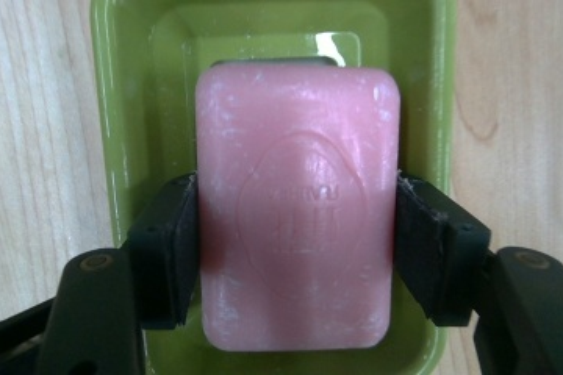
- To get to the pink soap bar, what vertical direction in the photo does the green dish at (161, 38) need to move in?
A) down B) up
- A) down
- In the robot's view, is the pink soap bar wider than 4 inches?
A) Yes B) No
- B) No
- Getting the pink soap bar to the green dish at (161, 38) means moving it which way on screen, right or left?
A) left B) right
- A) left
